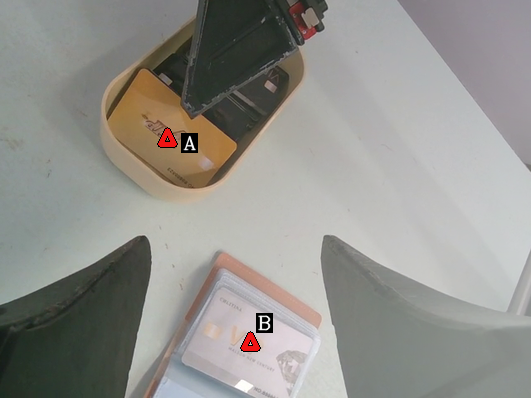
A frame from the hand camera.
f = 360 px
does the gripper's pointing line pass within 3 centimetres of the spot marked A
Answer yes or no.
No

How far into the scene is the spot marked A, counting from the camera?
Around 24.9 centimetres

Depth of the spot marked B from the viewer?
Around 25.3 centimetres

